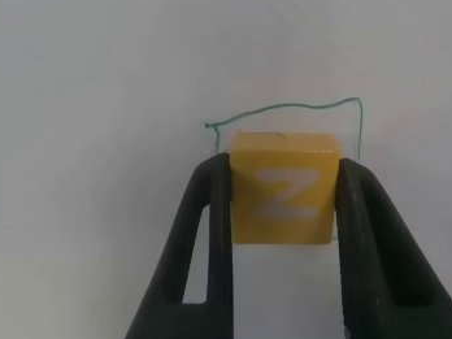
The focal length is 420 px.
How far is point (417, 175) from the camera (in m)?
0.146
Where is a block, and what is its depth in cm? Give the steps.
Position in the image: (285, 164)
Edge pixels: (283, 243), (285, 133)
Span in pixels = √((285 - 283)² + (243 - 133)²) = 110 px
Physical span ≈ 3.3 cm
Distance from the camera = focal length · physical span / span in pixels = 420 · 3.3 / 110 = 12.6 cm
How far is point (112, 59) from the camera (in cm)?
12.9
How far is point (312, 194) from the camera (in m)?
0.121
